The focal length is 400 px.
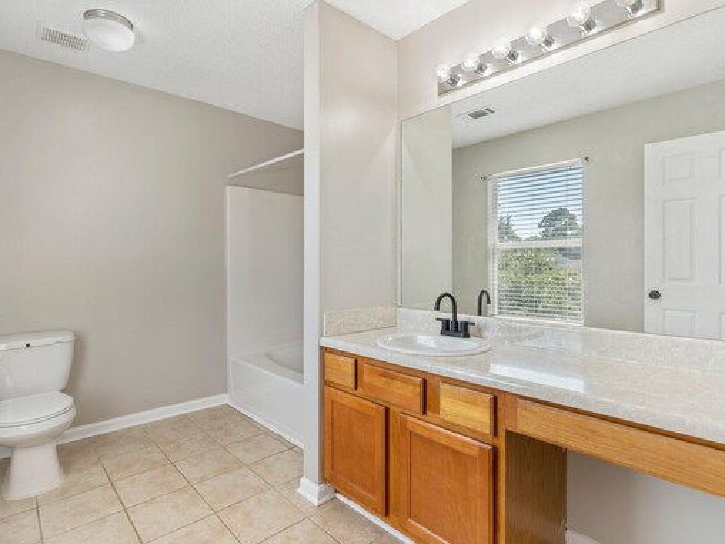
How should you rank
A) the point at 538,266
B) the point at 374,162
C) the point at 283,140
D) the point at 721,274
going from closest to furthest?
the point at 721,274
the point at 538,266
the point at 374,162
the point at 283,140

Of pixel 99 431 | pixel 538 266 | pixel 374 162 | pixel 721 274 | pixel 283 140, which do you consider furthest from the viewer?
pixel 283 140

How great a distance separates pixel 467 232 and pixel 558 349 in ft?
2.30

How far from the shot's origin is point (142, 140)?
2875 millimetres

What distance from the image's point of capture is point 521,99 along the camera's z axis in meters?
1.86

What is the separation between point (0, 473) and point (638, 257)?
3.37 metres

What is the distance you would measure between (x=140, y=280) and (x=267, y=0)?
2.05 m

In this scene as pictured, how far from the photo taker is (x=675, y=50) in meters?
1.47

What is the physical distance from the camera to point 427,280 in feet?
7.33

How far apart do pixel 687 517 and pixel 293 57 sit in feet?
9.60

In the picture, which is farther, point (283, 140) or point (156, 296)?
point (283, 140)

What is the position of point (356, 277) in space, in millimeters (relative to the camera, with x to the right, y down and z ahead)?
(-40, 31, 2155)

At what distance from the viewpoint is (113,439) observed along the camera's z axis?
264cm

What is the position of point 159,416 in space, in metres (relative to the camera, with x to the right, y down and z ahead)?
(-1.54, 1.09, 2.96)

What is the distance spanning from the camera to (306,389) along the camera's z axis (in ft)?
6.93

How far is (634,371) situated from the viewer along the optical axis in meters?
1.39

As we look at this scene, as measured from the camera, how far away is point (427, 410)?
1.55 metres

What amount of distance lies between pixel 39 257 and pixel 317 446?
212cm

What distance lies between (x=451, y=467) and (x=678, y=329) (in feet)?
3.06

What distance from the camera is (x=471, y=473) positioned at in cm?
140

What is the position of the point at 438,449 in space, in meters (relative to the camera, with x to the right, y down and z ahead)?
(0.28, 0.66, 1.51)

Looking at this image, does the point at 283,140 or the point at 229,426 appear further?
the point at 283,140

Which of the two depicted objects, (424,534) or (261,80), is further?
(261,80)
